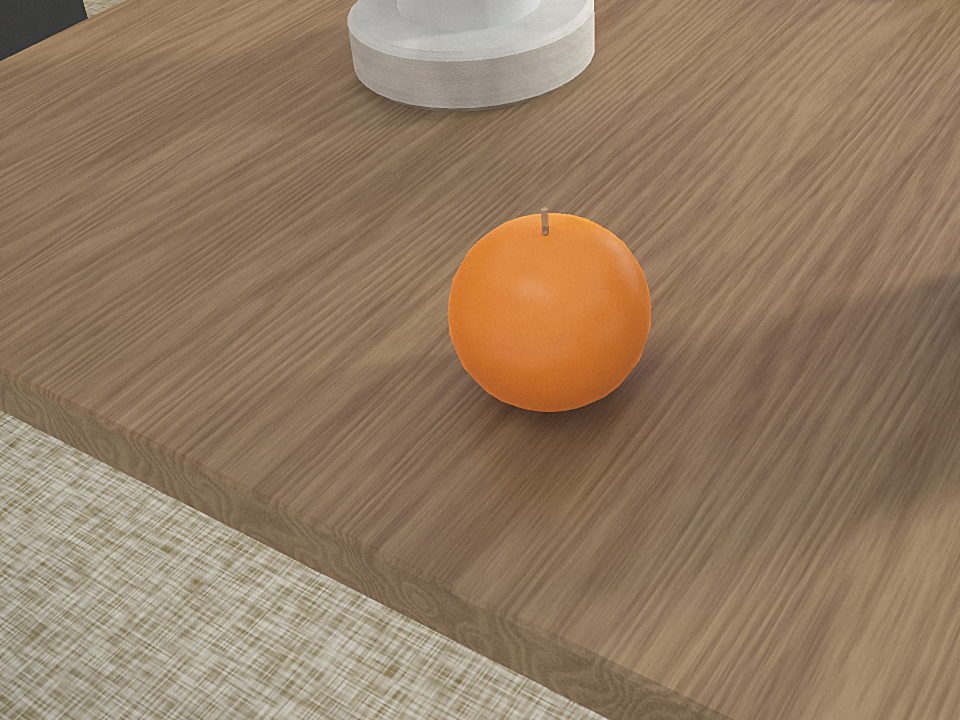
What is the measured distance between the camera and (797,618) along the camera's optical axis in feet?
1.177

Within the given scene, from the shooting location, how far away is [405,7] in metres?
0.646

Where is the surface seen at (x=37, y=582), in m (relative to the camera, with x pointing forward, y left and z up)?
(1.483, 0.563, -0.283)

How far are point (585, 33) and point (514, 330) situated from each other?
305 millimetres

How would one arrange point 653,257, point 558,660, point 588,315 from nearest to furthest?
point 558,660 < point 588,315 < point 653,257

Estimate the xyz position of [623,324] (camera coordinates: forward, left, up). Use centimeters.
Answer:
(40.4, -5.0, 1.2)

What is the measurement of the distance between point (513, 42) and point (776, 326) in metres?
0.236

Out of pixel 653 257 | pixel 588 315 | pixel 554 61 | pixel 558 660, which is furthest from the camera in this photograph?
pixel 554 61

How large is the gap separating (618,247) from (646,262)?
3.95 inches

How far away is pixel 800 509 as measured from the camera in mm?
393

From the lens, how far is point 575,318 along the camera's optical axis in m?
0.396

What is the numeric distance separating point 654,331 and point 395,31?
0.264 m

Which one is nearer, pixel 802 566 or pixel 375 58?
pixel 802 566

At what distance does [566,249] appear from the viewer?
404mm

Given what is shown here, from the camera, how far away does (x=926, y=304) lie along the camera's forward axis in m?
0.475

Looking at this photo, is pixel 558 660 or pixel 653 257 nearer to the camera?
pixel 558 660

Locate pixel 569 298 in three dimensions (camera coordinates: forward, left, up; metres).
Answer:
(0.396, -0.030, 0.021)

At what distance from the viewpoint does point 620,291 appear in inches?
15.87

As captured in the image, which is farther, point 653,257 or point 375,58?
point 375,58

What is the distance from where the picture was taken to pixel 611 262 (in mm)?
406

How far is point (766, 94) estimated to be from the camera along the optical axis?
626mm

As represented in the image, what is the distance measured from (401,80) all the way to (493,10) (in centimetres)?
6.2

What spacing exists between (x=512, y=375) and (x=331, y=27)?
0.410 meters
